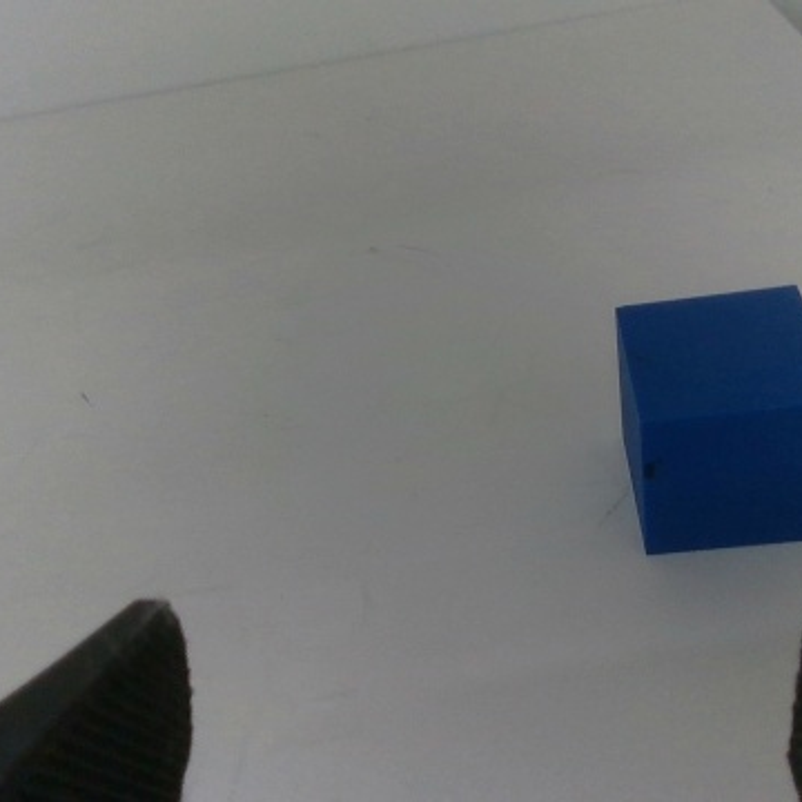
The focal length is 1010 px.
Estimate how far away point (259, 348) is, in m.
0.388
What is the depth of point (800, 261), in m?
0.377
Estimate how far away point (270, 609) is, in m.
0.288
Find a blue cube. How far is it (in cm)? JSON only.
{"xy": [729, 417], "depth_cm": 24.6}
